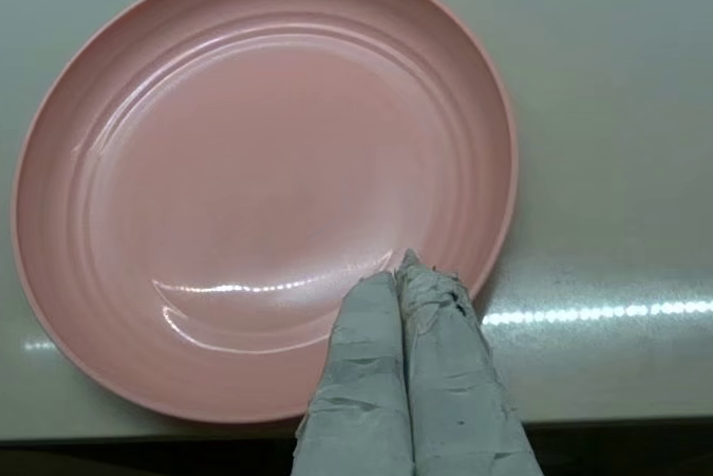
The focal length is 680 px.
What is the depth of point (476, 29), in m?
0.287
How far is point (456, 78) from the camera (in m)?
0.268
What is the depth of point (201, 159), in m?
0.287
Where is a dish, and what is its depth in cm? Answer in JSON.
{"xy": [257, 175], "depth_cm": 28.1}
